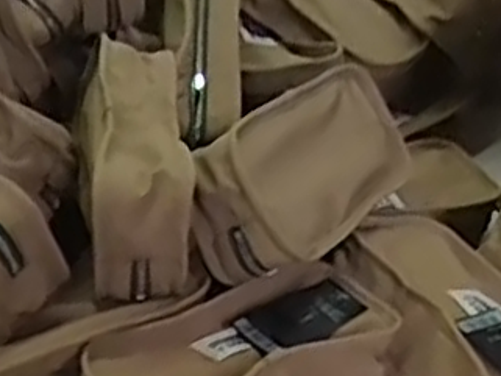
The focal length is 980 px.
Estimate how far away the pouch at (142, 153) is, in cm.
59.8
